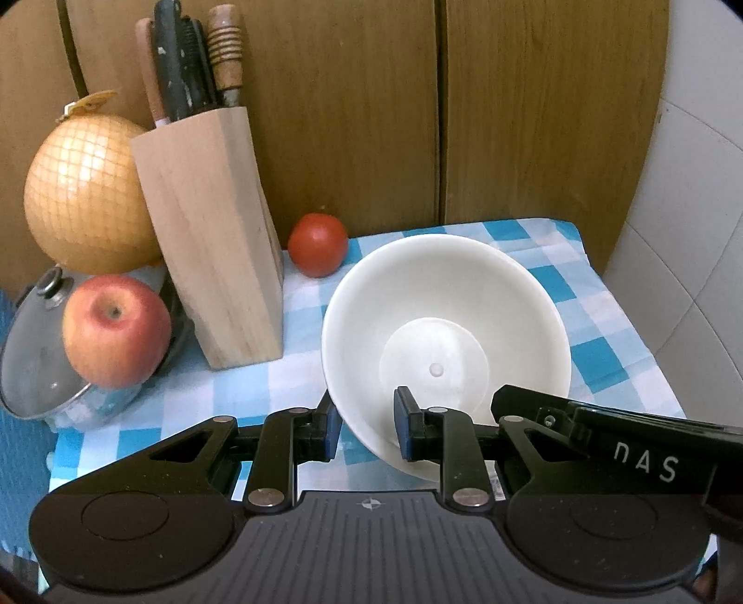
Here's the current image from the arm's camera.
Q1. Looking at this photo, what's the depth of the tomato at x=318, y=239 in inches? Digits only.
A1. 13

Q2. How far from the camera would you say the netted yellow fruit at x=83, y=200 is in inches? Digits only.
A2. 7

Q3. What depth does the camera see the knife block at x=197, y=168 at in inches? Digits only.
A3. 8

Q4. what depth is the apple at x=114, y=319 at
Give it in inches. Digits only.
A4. 7

